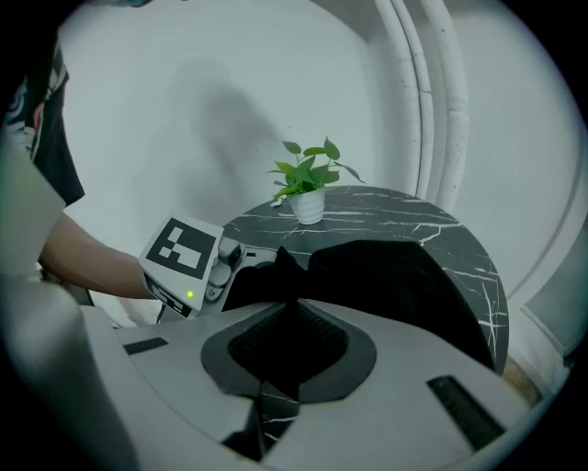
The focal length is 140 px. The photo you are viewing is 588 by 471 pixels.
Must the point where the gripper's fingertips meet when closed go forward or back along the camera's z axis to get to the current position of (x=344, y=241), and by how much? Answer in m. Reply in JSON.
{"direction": "forward", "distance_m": 0.189}

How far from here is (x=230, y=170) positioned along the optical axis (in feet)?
1.656

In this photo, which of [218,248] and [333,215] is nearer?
[218,248]

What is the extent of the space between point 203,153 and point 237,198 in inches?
9.00

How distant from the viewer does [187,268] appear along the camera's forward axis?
0.327 feet

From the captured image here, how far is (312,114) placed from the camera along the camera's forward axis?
0.510 meters

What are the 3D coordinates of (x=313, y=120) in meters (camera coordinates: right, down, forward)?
(0.086, -0.509, 0.524)

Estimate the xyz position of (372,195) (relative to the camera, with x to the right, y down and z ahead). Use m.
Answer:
(0.276, -0.132, 0.447)

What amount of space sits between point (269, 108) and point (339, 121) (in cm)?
34.7

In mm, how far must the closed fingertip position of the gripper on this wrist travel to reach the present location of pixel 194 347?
74

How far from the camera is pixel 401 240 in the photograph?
252 mm

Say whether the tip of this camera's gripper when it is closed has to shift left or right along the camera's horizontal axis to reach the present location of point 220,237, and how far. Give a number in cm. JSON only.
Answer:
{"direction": "left", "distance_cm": 7.3}

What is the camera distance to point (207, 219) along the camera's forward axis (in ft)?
1.789

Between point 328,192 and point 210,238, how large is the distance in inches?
19.90

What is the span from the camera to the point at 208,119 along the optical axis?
379 millimetres

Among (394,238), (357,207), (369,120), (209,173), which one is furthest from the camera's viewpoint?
(369,120)

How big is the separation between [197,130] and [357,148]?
2.542 ft

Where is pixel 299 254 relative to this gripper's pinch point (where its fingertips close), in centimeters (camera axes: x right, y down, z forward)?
(1.6, -0.6, 19.1)

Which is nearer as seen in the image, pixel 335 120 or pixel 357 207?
pixel 357 207

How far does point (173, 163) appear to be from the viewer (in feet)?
1.295

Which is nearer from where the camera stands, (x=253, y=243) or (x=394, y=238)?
(x=394, y=238)

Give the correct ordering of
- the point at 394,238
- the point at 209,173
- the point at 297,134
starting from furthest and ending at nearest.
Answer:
the point at 297,134 > the point at 209,173 > the point at 394,238

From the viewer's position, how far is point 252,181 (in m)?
0.560

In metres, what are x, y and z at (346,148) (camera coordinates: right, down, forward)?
(0.276, -0.446, 0.645)

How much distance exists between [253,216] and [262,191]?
137 mm

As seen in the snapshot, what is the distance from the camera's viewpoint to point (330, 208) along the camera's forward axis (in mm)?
437

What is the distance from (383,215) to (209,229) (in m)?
0.393
